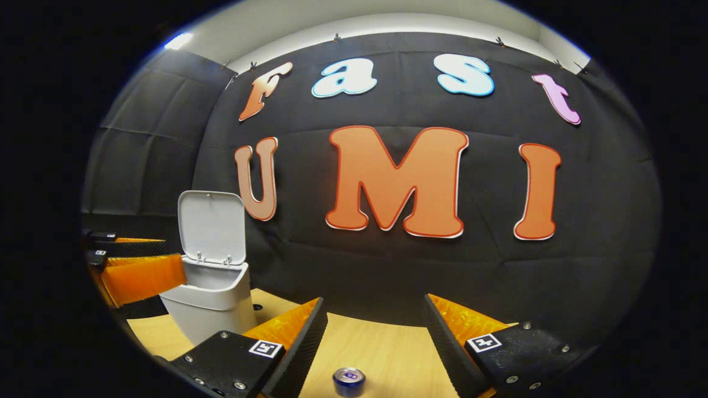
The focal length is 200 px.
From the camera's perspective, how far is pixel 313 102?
580 mm

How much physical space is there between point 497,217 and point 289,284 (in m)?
0.691

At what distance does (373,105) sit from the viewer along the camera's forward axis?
50.7 cm

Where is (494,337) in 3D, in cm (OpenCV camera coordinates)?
(6.4, 7.2, 5.0)

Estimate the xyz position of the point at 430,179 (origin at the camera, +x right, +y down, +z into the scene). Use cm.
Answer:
(17.8, -5.4, 43.4)

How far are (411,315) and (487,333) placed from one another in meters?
0.534

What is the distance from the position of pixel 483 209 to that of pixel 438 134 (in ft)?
0.775

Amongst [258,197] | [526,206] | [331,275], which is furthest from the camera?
[258,197]

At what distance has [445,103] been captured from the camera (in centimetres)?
43.8

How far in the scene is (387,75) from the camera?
1.658ft

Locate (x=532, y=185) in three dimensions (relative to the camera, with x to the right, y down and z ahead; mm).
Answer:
(457, -52, 347)

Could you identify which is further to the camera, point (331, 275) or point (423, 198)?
point (331, 275)

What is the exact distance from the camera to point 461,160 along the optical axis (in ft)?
1.359

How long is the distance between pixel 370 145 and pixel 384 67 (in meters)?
0.358

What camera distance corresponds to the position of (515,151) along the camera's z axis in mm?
367

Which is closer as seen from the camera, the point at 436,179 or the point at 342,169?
the point at 436,179

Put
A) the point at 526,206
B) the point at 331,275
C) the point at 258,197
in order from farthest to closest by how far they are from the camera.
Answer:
1. the point at 258,197
2. the point at 331,275
3. the point at 526,206

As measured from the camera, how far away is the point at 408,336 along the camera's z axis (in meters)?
0.438

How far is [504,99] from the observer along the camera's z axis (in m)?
0.376

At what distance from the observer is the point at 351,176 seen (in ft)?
1.647

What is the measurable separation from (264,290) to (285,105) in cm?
83.2

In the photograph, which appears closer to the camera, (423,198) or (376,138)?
(423,198)

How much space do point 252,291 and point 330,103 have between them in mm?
863
